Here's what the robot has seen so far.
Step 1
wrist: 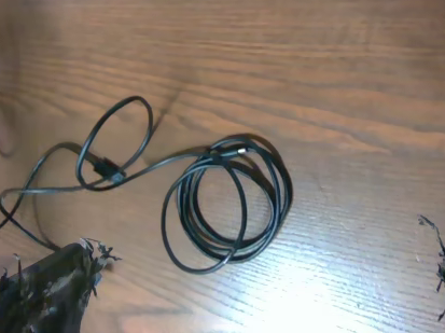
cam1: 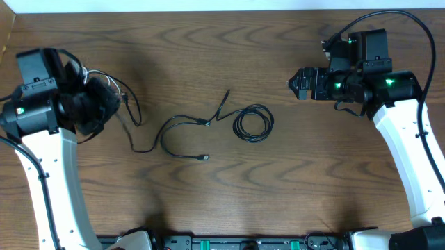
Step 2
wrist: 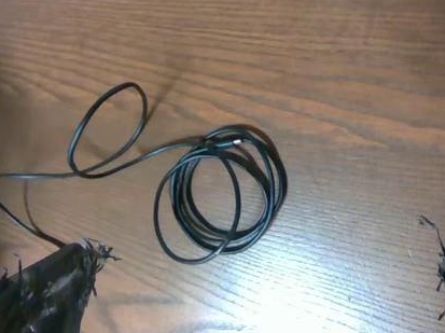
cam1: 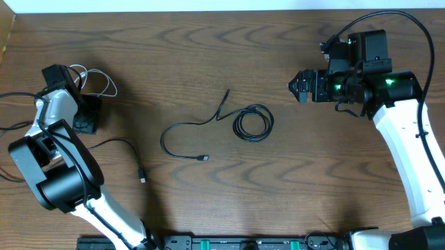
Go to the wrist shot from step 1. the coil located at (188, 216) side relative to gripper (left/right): left
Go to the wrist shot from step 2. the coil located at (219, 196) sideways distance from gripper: left by 4 centimetres
